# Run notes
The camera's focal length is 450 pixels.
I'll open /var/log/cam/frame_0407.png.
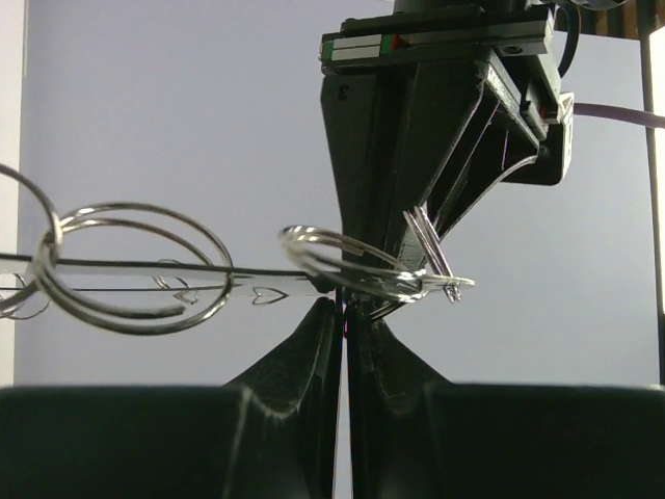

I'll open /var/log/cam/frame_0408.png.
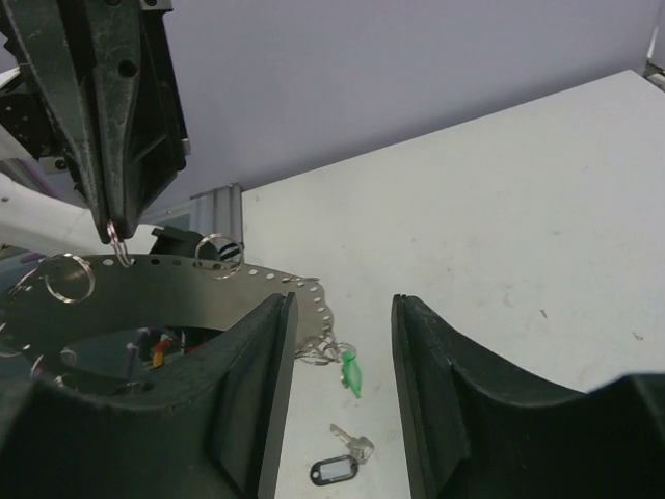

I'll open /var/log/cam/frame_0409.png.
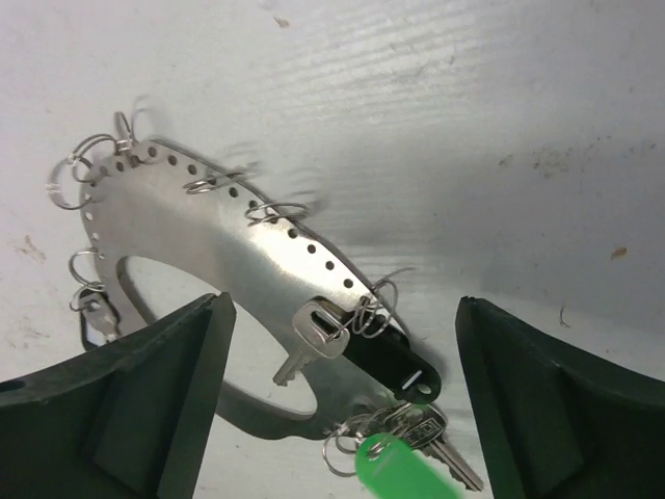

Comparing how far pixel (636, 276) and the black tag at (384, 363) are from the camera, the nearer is pixel (636, 276).
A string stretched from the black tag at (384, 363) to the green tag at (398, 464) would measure five centimetres.
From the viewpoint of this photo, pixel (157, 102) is eighteen centimetres away.
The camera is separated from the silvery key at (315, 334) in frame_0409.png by nineteen centimetres.
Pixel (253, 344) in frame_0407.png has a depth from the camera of seventy-six centimetres.
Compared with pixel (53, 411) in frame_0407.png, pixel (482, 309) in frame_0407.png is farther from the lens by seventy-seven centimetres.
